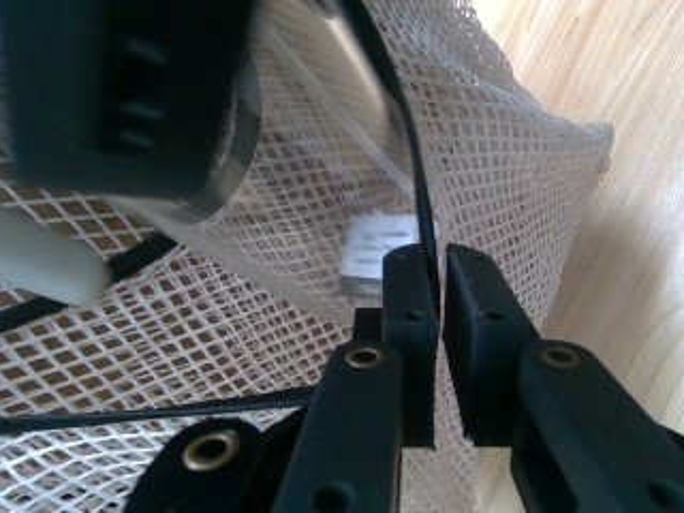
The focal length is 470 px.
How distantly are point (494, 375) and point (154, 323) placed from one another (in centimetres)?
11.3

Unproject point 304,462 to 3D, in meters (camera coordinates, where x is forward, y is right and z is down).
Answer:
(0.053, -0.004, 0.023)

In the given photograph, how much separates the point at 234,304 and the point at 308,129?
0.064m

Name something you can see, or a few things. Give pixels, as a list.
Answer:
- mesh [509,137]

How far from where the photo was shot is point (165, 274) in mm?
151

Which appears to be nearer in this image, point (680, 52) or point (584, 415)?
point (584, 415)

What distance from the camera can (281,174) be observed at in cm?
15.1

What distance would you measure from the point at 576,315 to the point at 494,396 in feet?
0.793

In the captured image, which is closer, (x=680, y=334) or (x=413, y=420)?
(x=413, y=420)

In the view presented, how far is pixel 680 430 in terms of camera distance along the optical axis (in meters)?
0.226

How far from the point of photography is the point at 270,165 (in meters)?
0.149

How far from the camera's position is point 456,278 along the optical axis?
0.319 feet

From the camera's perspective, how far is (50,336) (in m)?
0.140

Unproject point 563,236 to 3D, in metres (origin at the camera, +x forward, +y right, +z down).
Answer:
(0.228, 0.113, -0.010)

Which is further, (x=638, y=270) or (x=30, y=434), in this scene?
(x=638, y=270)

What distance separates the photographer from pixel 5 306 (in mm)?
134

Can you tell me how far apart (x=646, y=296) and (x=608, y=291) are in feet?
0.073

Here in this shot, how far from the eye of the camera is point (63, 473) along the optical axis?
0.126 m
